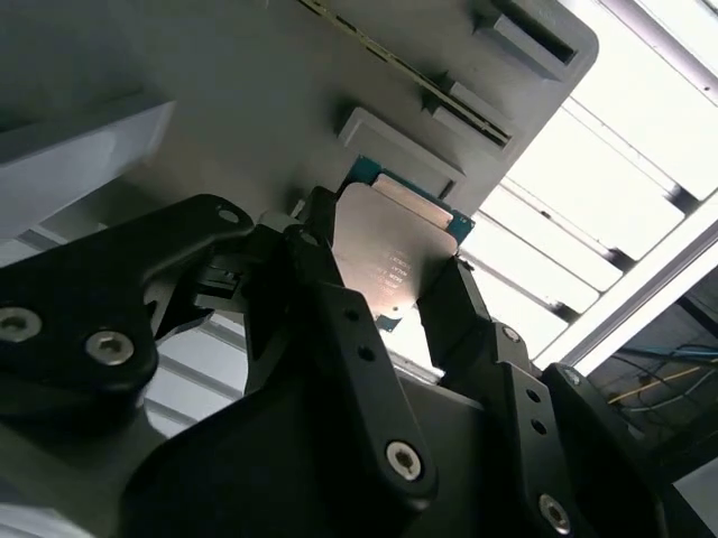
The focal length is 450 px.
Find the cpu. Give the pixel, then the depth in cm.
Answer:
[398,252], 14.5 cm

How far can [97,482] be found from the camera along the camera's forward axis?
5.4 cm

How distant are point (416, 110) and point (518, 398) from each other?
13.8cm

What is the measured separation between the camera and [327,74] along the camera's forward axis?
0.184 meters

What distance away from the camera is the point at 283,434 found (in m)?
0.067

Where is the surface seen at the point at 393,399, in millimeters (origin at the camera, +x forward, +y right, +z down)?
(71, 6, 21)

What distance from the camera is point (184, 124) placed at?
19.5 centimetres

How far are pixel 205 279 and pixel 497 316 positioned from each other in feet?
0.614

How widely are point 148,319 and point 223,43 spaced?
0.490ft

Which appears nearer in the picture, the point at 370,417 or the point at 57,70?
the point at 370,417

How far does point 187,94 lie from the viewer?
0.189 metres

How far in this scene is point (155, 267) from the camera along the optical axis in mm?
81

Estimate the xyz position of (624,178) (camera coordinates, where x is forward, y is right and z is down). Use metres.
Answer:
(0.211, 0.128, -0.042)

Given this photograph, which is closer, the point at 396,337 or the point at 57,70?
the point at 57,70

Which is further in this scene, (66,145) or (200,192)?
(200,192)

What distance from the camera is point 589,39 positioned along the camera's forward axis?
16.5cm

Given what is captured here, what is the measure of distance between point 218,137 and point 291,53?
0.160 ft

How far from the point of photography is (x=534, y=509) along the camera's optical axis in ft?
0.210
